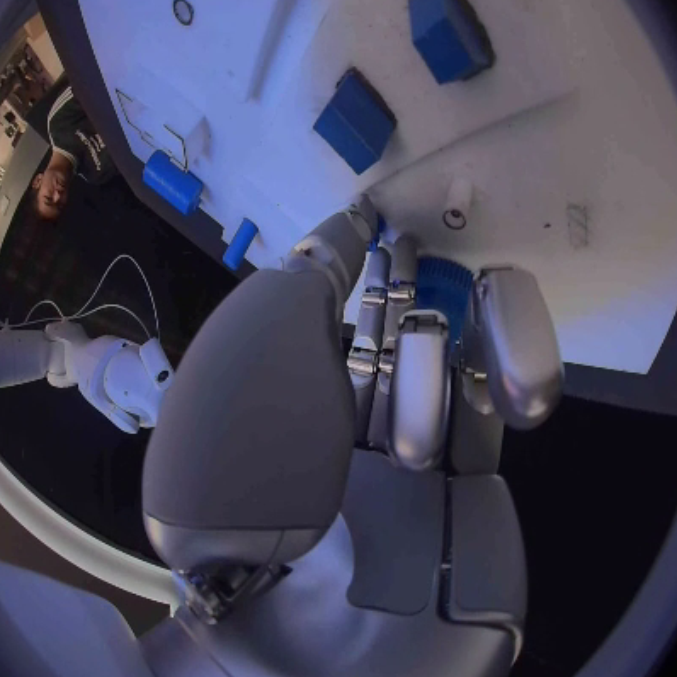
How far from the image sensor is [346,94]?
0.058 meters

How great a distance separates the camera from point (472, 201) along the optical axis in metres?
0.088

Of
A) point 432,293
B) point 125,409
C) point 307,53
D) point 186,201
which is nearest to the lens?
point 307,53

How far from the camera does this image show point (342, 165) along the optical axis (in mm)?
101

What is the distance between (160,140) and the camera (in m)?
0.120

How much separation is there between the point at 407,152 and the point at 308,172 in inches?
2.53

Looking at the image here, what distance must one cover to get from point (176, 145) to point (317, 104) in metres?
0.114

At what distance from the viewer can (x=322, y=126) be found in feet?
0.207

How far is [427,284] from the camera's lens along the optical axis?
12.9 cm

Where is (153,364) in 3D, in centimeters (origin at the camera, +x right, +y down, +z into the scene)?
(-26.4, 3.6, 26.9)

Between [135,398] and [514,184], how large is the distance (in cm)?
42.5

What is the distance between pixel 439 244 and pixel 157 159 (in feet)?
0.822

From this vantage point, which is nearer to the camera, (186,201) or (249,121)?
(249,121)

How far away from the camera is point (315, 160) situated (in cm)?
10.7

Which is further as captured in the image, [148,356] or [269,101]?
[148,356]

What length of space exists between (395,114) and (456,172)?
0.111 feet

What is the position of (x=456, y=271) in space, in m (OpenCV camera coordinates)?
(0.069, -0.030, 0.123)

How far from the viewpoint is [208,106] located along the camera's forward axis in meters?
0.098

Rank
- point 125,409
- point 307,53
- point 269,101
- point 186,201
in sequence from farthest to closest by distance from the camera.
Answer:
point 125,409, point 186,201, point 269,101, point 307,53

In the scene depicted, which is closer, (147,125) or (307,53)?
(307,53)

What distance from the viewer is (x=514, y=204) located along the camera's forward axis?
0.076m

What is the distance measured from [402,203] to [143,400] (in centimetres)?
37.1

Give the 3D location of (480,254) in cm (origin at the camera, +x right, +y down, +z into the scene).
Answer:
(7.9, -3.5, 11.1)
